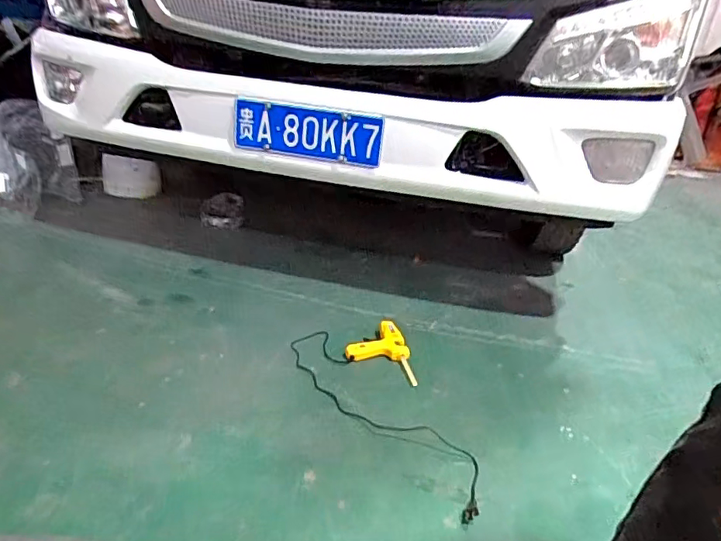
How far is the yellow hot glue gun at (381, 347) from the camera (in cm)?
136.2
